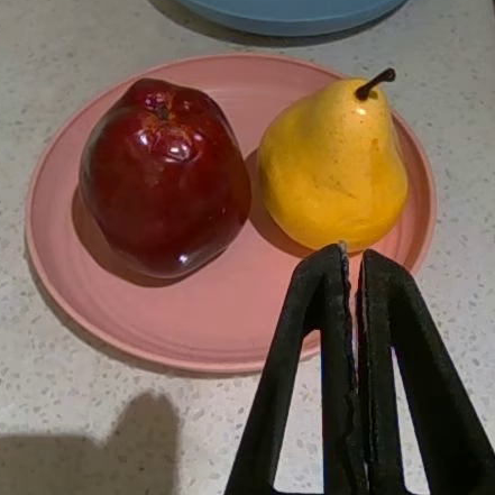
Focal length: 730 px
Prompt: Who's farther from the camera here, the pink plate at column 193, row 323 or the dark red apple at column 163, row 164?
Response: pink plate

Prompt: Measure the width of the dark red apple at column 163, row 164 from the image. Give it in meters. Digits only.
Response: 0.066

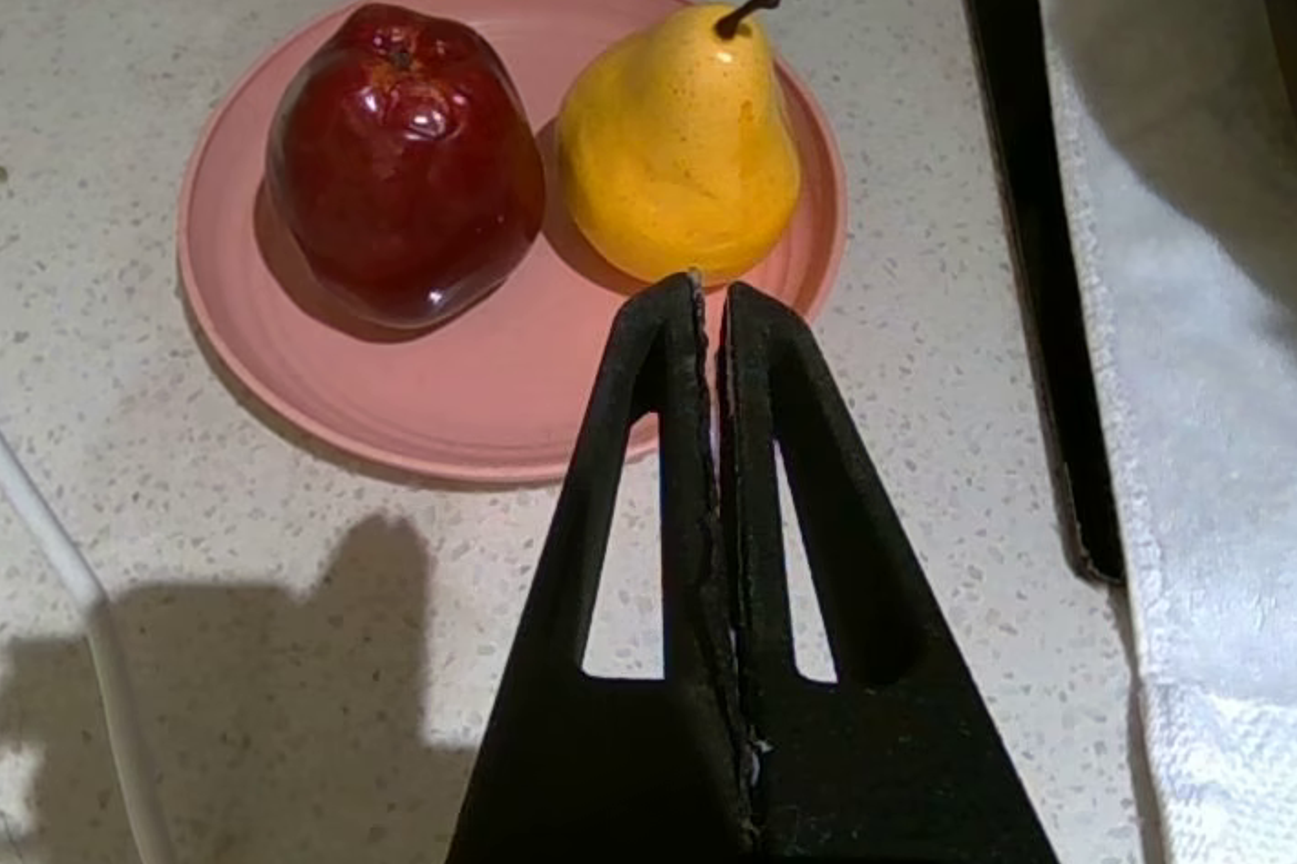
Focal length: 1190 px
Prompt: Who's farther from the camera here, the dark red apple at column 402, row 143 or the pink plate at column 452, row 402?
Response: pink plate

